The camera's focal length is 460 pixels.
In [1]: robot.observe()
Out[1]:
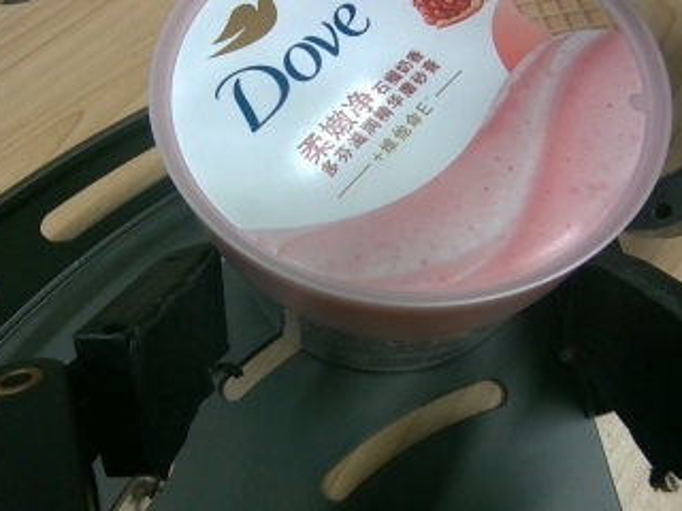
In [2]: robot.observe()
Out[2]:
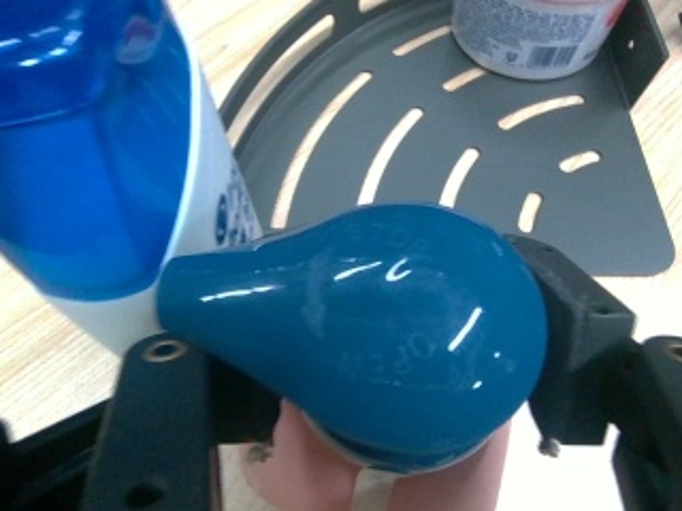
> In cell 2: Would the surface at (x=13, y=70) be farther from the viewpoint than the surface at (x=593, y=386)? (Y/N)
N
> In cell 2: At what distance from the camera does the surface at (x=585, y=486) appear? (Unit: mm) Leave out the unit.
177
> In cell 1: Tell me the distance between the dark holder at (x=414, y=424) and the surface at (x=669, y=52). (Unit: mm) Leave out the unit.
183
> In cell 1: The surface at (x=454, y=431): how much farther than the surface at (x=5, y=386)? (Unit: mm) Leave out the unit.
63
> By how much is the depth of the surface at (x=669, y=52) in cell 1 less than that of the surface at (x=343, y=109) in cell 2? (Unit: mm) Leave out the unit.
77
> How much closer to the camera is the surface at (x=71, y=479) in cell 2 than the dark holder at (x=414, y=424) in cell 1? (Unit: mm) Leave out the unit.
63
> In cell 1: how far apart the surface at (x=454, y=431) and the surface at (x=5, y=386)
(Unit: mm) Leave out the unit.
105
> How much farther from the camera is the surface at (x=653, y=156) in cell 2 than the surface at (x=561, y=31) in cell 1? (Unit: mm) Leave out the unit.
165
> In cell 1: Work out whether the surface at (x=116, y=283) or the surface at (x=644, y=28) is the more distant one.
surface at (x=116, y=283)
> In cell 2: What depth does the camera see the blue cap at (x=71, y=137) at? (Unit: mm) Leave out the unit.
57
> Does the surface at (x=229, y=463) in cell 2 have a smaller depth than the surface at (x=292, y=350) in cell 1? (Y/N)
N
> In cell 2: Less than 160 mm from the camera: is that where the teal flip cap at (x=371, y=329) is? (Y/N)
Y
